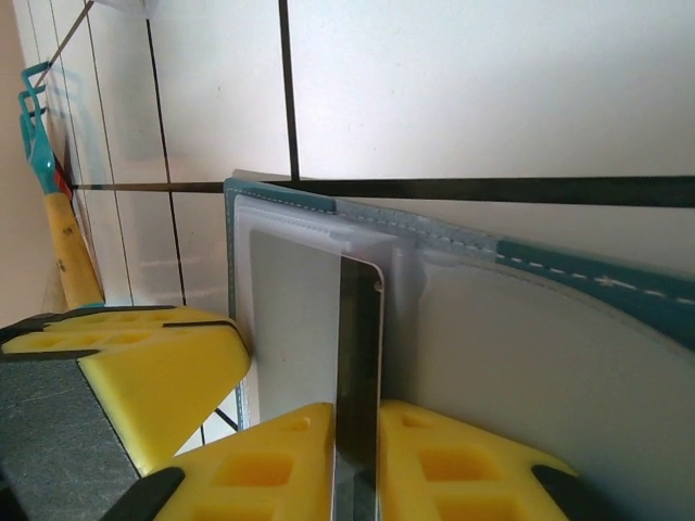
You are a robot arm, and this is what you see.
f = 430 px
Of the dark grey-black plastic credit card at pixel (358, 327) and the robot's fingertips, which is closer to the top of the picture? The dark grey-black plastic credit card at pixel (358, 327)
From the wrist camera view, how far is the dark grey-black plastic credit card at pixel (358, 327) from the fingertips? About 21mm
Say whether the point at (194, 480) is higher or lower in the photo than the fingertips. Lower
